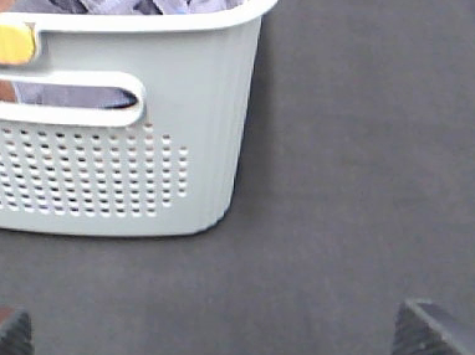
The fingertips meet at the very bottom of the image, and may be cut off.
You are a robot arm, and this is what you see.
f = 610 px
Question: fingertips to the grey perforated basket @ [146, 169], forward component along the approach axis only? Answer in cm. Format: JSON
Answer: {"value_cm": 25.5}

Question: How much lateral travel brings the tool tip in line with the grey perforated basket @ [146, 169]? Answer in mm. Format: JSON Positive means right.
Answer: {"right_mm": -36}

